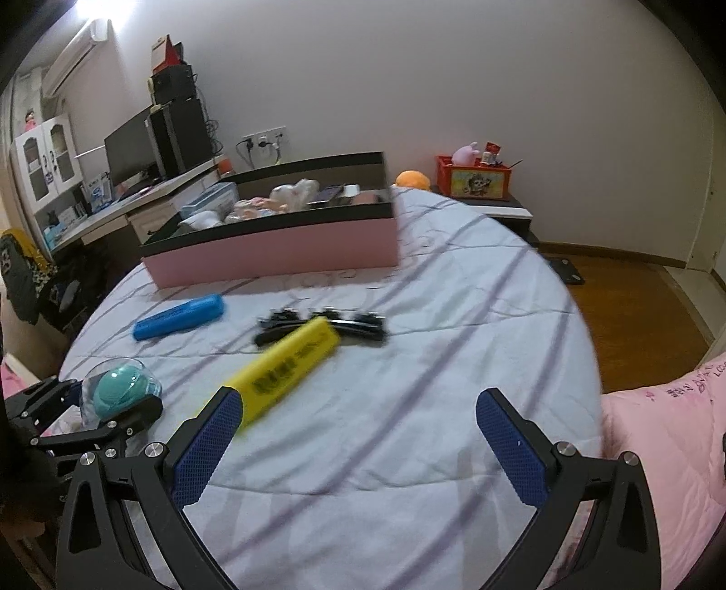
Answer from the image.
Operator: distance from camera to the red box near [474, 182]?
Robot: 1.063 m
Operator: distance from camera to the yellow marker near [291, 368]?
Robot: 0.156 m
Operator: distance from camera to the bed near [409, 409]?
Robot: 0.138 m
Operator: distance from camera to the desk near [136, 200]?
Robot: 0.849 m
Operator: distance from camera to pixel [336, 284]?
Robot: 0.228 m
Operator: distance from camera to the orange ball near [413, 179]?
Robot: 1.031 m
